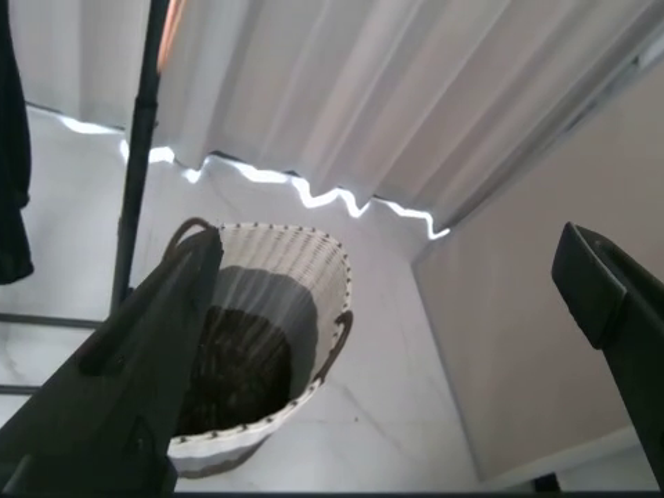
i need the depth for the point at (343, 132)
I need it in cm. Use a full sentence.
The camera is separated from the point at (343, 132) by 145.6 centimeters.
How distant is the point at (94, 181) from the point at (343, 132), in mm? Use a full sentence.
In the real scene, the point at (343, 132) and the point at (94, 181) are separated by 762 millimeters, point to point.
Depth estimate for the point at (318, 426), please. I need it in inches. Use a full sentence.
The point at (318, 426) sits 45.7 inches from the camera.
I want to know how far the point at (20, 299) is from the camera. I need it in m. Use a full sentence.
Relative to the camera, the point at (20, 299) sits at a depth of 1.056 meters.
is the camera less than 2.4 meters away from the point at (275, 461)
Yes.
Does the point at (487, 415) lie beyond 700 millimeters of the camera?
Yes.
